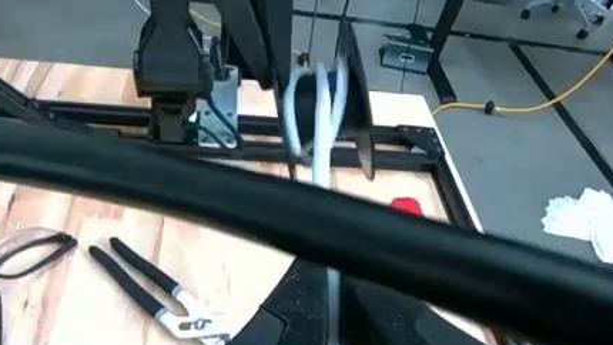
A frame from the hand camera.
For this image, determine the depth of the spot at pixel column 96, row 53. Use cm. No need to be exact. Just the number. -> 200
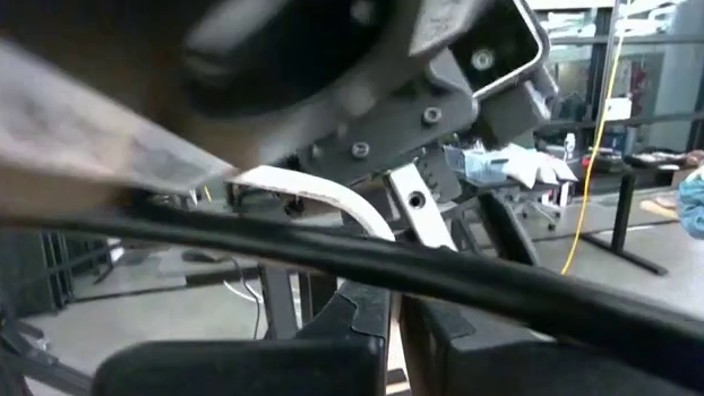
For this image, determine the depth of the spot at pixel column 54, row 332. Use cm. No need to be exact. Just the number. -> 214
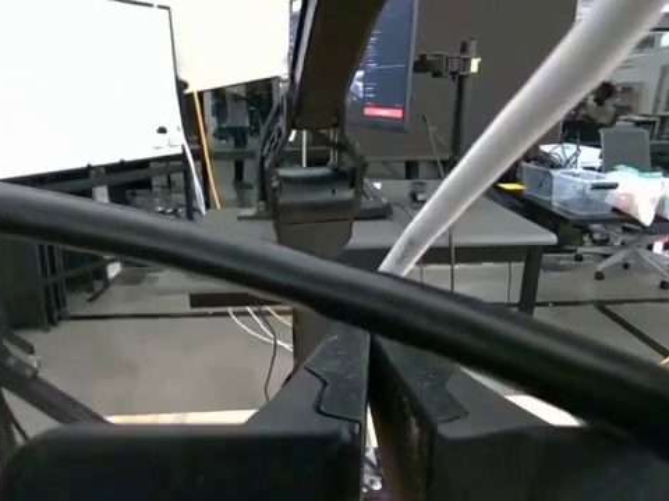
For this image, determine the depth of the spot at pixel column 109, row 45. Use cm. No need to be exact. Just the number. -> 250
